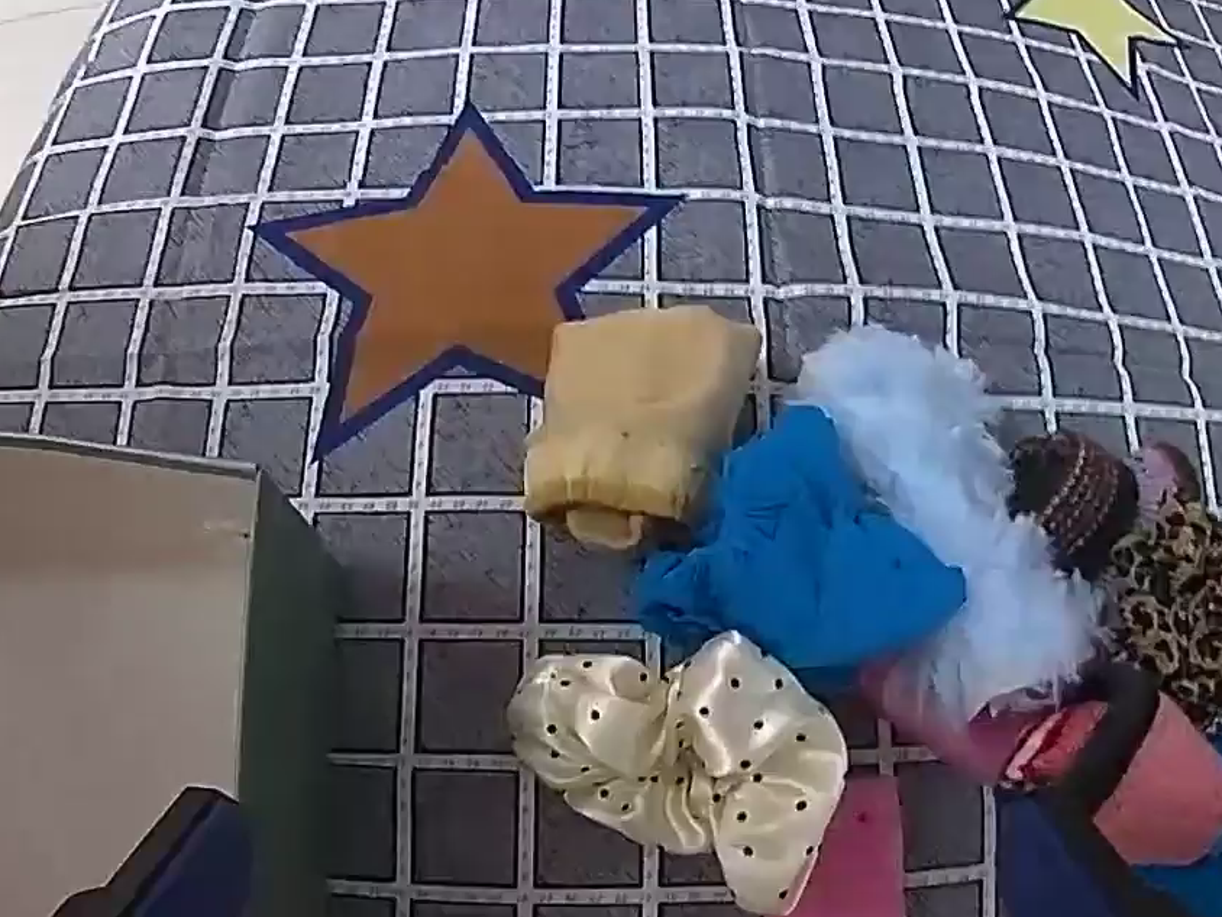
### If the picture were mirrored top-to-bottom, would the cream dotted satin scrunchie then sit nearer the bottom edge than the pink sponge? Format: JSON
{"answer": "yes"}

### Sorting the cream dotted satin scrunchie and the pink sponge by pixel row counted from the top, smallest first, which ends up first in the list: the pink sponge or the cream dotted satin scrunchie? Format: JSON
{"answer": "the cream dotted satin scrunchie"}

